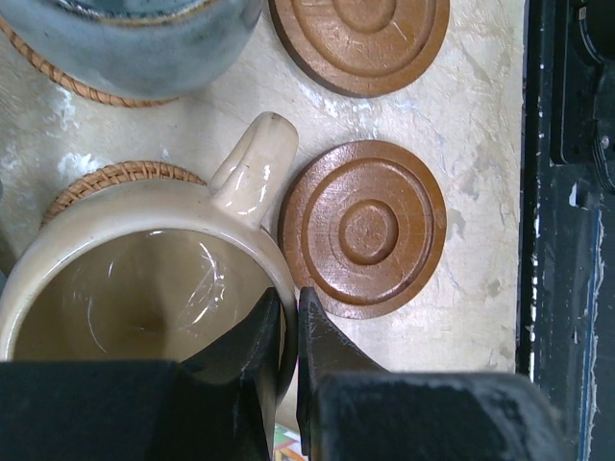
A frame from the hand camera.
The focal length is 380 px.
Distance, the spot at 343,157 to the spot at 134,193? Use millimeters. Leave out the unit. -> 125
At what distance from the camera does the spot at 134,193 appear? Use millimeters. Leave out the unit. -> 121
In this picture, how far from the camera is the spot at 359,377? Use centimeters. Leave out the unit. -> 3.3
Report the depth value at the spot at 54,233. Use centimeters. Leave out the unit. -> 11.0
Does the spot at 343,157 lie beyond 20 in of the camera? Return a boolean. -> False
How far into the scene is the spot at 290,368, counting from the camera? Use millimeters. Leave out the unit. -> 128
